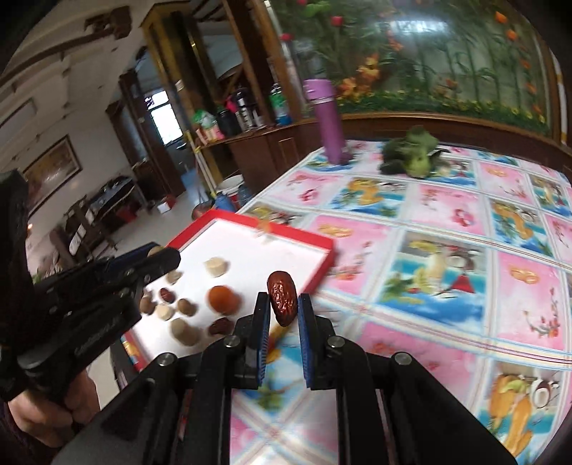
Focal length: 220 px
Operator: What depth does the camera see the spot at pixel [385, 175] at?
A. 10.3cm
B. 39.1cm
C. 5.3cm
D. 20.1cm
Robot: B.
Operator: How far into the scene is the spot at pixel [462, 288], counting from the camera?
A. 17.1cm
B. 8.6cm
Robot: A.
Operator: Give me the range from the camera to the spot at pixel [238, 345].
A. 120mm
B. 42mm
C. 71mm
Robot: C.
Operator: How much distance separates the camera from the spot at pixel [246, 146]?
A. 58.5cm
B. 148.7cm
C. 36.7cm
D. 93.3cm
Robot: B.
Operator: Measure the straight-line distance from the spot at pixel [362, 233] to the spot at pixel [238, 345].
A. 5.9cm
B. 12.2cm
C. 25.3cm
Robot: C.
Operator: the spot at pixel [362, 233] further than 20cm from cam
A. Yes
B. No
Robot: A.
